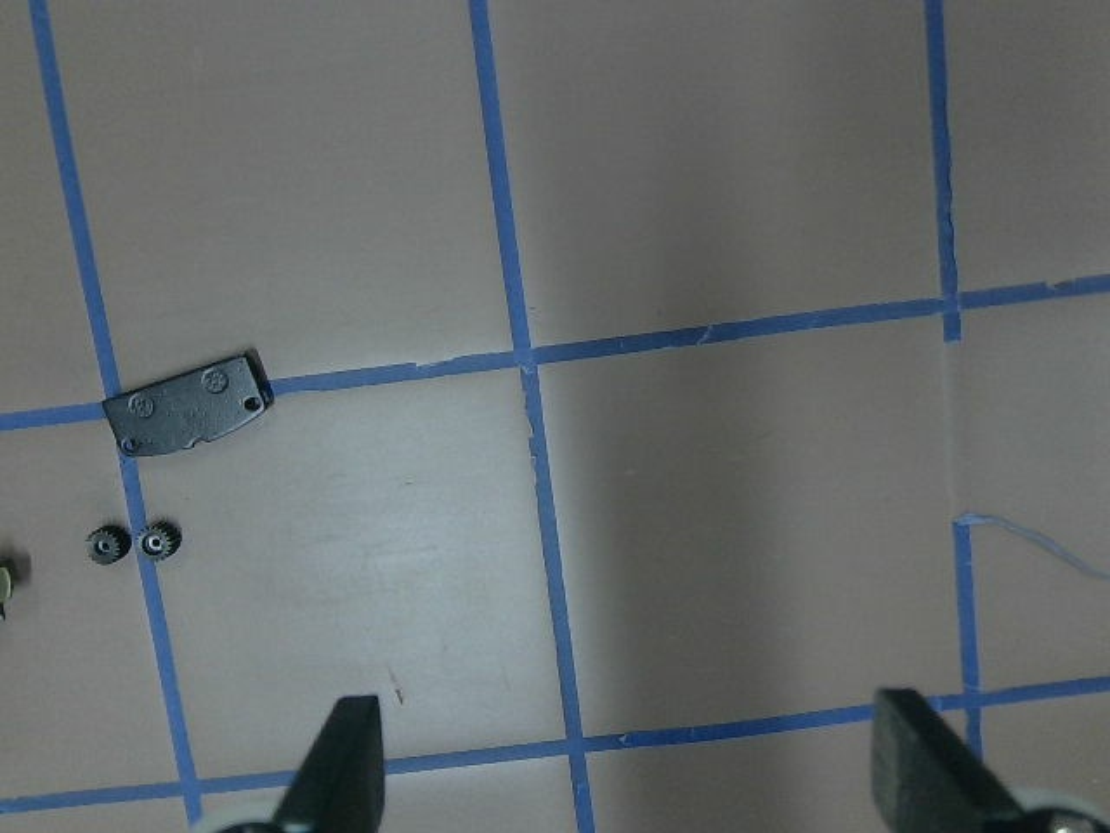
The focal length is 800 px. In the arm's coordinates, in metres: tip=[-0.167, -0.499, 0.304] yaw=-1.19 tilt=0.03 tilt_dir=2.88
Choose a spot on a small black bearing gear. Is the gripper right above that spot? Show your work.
Small black bearing gear: pixel (106, 545)
Where the gripper would land: (590, 451)
Offset right in the image ≈ -0.282 m
Offset up in the image ≈ -0.051 m
Image right, in the arm's axes = (cos(yaw), sin(yaw)) = (cos(-1.19), sin(-1.19)) = (0.372, -0.928)
Image up, in the arm's axes = (-sin(yaw), cos(yaw)) = (0.928, 0.372)
Move = offset right × image right + offset up × image up = -0.282 × (0.372, -0.928) + (-0.051) × (0.928, 0.372) = (-0.152, 0.243) m
New position = tip + move = (-0.167, -0.499) + (-0.152, 0.243) = (-0.319, -0.256) m
Distance to move = √((-0.152)² + 0.243²) = 0.287 m
Lined up (within 0.02 m)? 0.287 ≥ 0.02, so no
